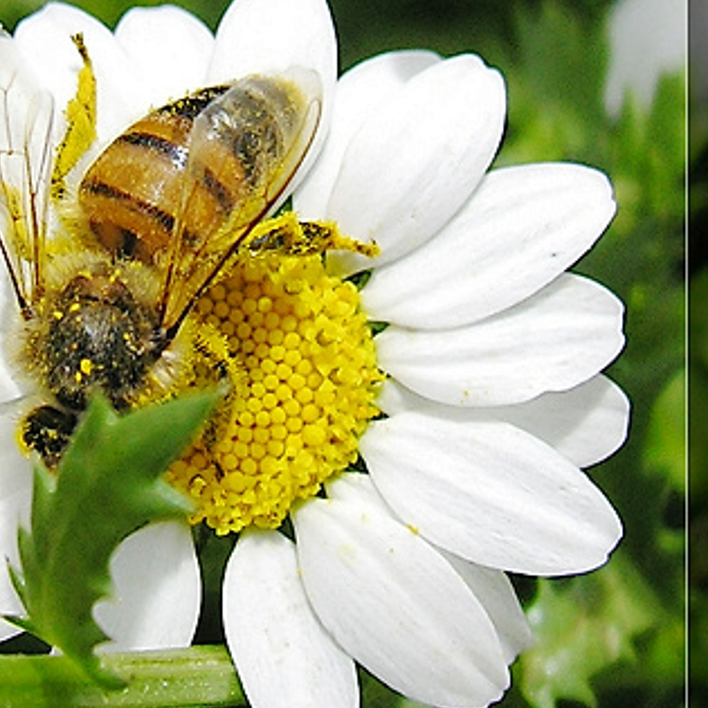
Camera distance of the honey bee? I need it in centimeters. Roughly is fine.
8 cm
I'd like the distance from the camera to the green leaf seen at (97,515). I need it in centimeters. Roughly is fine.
7 cm
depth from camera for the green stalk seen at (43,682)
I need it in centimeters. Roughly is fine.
8 cm
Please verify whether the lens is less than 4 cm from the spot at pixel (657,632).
no
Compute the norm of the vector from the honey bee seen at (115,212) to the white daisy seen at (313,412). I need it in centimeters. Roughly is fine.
1 cm
